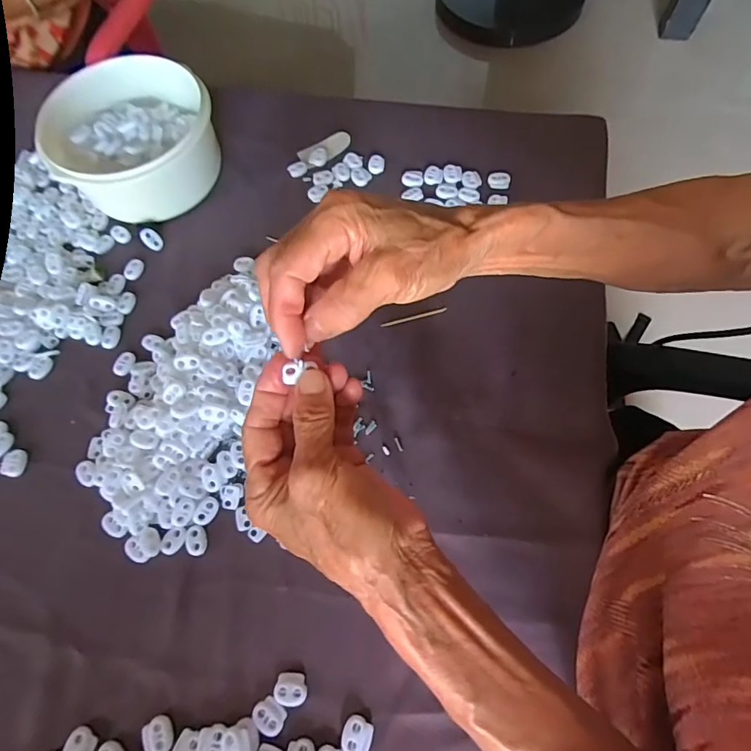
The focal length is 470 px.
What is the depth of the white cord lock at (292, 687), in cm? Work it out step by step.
Opposite edges: (290, 671), (290, 707)
Physical size ≈ 2.5 cm
Size in pixels = 707 − 671 = 36 px
Depth = focal length × physical size ÷ size in pixels = 470 × 2.5 ÷ 36 = 32.6 cm
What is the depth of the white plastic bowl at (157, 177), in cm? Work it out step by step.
Opposite edges: (33, 139), (218, 139)
Physical size ≈ 18.8 cm
Size in pixels = 218 − 33 = 185 px
Depth = focal length × physical size ÷ size in pixels = 470 × 18.8 ÷ 185 = 47.8 cm
